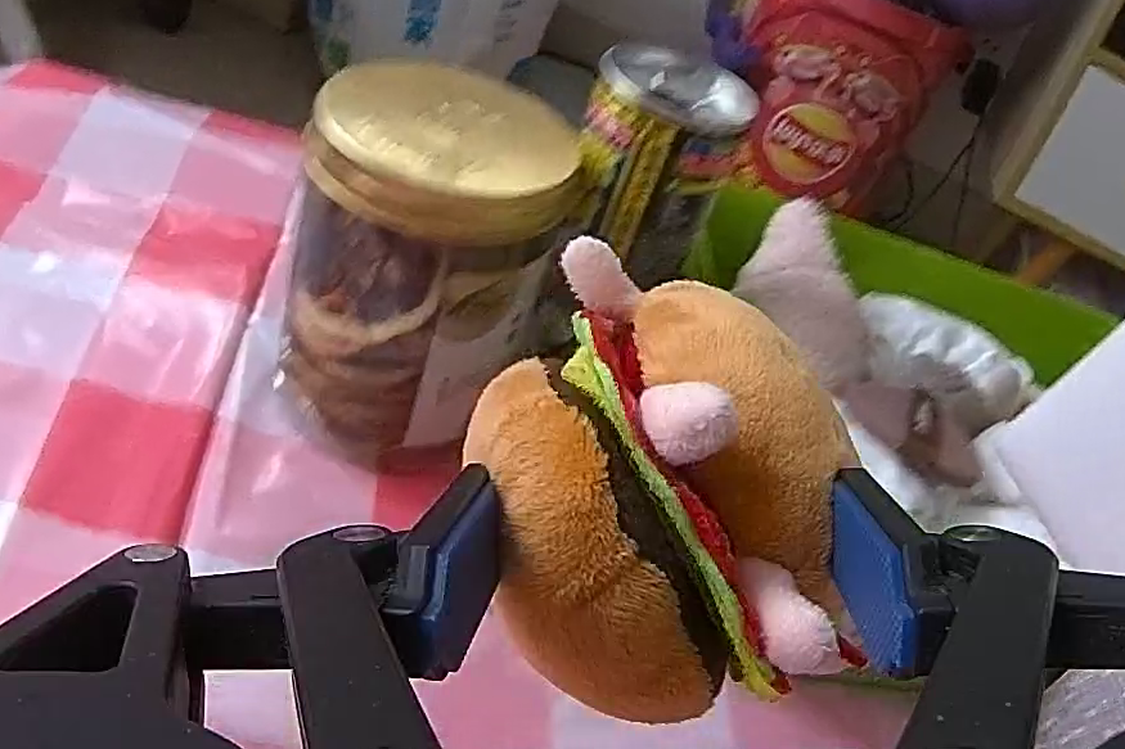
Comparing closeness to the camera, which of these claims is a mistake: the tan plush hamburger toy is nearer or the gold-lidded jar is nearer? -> the gold-lidded jar is nearer
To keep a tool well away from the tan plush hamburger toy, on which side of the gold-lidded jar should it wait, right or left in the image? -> left
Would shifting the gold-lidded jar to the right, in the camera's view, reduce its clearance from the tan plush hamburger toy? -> yes
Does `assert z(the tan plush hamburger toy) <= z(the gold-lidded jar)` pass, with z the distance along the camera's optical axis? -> yes
